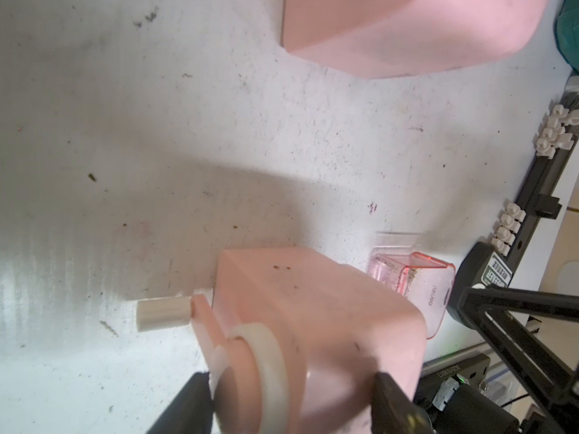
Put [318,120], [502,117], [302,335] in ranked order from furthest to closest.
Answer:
[502,117]
[318,120]
[302,335]

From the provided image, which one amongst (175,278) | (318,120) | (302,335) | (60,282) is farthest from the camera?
(318,120)

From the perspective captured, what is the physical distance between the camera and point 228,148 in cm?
13.0

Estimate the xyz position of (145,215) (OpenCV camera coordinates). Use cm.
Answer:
(-5.8, 0.0, 11.8)

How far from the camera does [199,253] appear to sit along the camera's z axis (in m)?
0.134

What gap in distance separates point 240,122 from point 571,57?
1.134 feet

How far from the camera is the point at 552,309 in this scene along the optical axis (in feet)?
0.529

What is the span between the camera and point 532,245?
370 millimetres

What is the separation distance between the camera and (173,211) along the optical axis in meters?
0.124

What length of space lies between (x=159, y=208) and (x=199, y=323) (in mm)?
47

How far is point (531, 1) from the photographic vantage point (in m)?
0.091

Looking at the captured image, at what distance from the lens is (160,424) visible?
0.231 feet

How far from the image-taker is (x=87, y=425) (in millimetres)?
125

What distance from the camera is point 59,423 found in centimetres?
11.9

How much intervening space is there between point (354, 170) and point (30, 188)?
14.7 cm

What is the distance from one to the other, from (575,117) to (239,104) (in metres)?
0.352

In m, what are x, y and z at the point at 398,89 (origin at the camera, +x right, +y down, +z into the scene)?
(0.066, -0.072, 0.177)

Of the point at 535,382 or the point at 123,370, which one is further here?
the point at 535,382

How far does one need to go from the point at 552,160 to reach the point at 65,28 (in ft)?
1.324

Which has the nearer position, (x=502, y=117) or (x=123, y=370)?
(x=123, y=370)

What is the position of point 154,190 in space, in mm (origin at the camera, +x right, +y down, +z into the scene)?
(-55, -10, 118)

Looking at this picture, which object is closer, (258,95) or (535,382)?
(258,95)

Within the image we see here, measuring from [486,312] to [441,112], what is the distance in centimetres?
13.1
